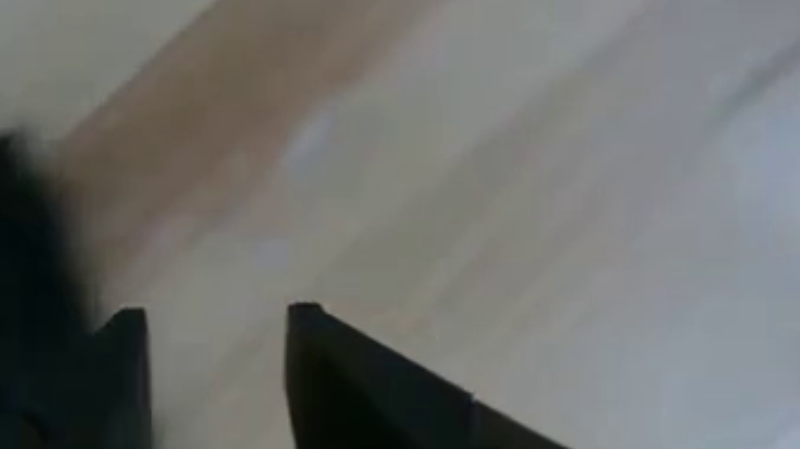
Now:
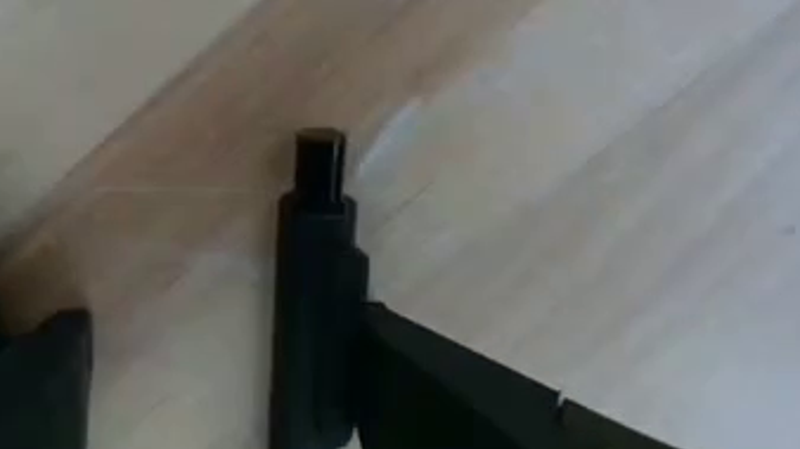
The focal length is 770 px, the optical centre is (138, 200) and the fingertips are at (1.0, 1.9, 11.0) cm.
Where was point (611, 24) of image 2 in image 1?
[488, 32]
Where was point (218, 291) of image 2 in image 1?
[181, 257]
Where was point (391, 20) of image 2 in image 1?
[320, 18]
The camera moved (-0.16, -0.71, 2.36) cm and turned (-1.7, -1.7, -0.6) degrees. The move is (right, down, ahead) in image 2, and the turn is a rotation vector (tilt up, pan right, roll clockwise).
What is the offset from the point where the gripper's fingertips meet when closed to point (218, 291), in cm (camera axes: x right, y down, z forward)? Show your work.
Same point in image 1: (181, 257)
Lens distortion: small
Without the rotation = (181, 257) rotated by (1.7, 1.7, 0.6) degrees = (203, 235)
Parallax in y = 235 - 291 = -56 px
Pixels from centre = 235 - 200 = 35 px
Depth = (focal length · move down - pixels from centre · move ahead) / parallax = (770 · (-0.71) - 35 · 2.36) / (-56) = (-546.7 - 82.6) / (-56) = -629.3 / (-56) = 11.2 cm
Right of the camera = (x - centre x) · depth / focal length = (218 - 138) · 11.2 / 770 = 1.2 cm
Down from the camera = (y - centre y) · depth / focal length = (291 - 200) · 11.2 / 770 = 1.3 cm
From the fingertips = (right, down, depth) - fingertips = (1.2, 1.3, 11.2) - (1.0, 1.9, 11.0) = (0.2, -0.6, 0.2) cm
If I closed now, would that point be between the fingertips? yes
